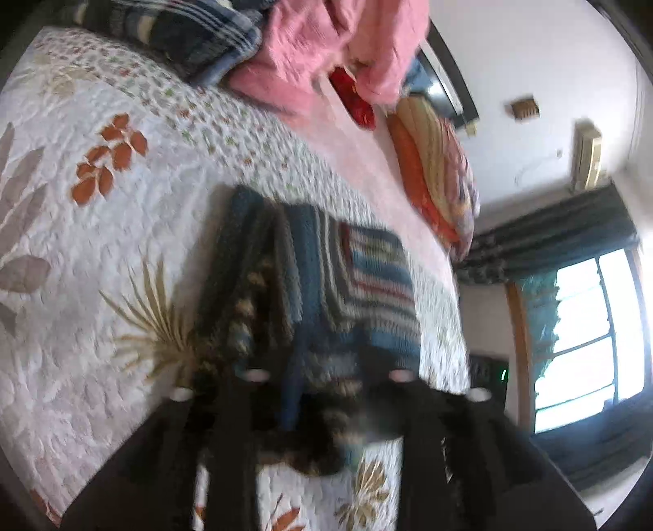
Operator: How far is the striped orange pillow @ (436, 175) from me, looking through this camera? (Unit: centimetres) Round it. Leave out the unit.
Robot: 76
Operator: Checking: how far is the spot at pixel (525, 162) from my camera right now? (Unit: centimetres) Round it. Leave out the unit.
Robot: 175
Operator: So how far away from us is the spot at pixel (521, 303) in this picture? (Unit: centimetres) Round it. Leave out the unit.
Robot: 211
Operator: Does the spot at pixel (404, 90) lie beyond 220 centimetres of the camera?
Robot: no
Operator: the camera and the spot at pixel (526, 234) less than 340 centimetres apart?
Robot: yes
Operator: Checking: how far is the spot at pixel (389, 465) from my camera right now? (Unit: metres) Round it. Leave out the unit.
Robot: 0.30
